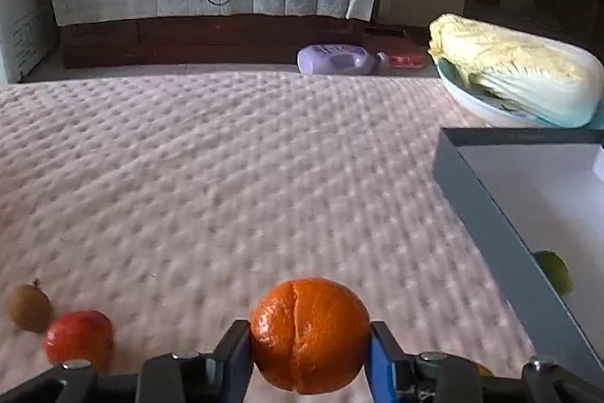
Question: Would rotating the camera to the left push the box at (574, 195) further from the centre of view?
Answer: Yes.

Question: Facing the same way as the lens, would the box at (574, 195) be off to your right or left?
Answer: Right.

